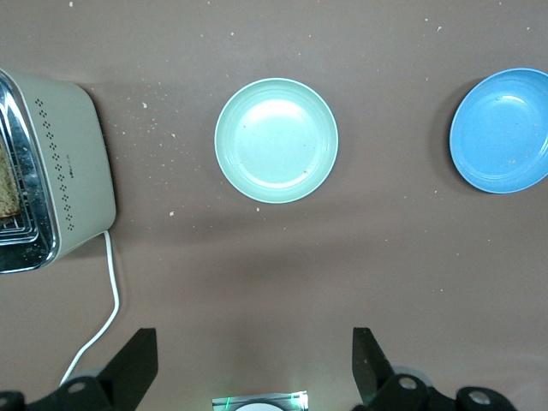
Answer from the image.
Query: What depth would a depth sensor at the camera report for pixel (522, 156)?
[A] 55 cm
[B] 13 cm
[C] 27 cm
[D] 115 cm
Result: [A]
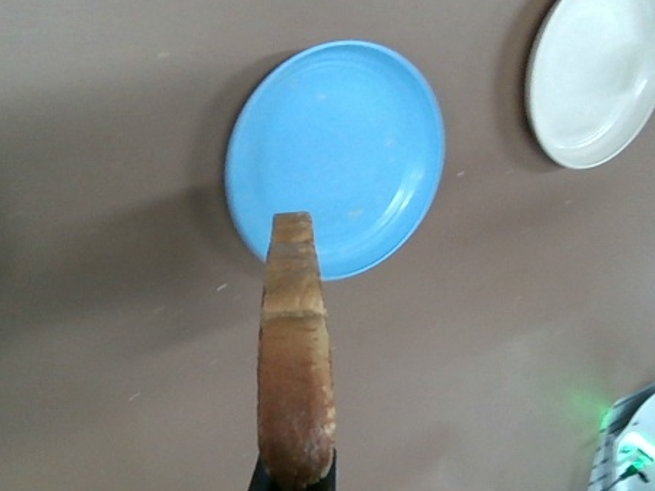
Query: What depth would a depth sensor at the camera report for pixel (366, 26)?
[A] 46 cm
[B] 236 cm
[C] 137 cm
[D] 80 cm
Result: [A]
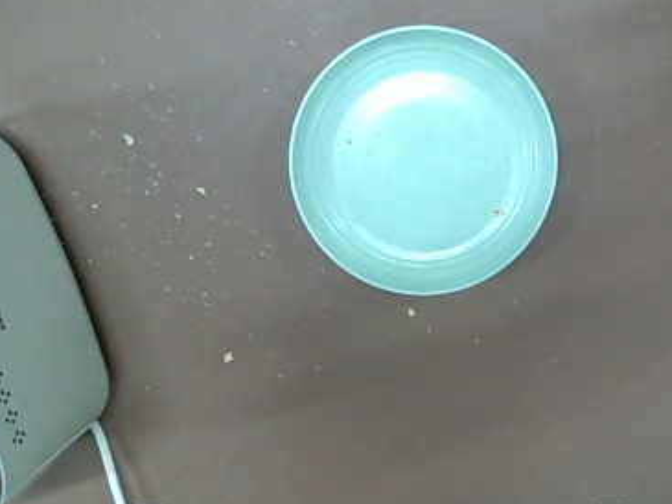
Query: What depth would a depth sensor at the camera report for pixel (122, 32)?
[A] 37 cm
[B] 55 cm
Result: [B]
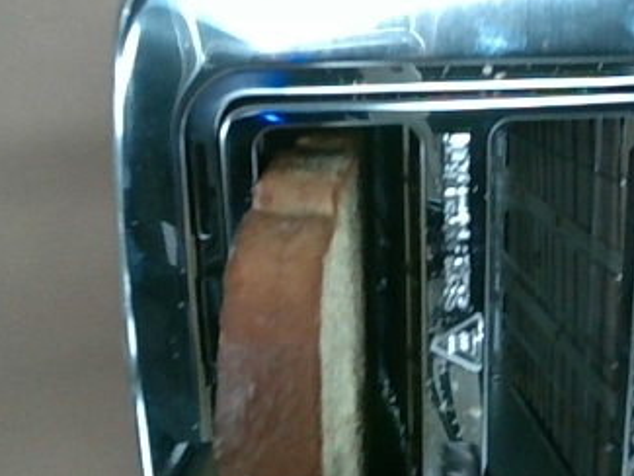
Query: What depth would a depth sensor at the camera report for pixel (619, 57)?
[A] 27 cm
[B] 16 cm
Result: [B]
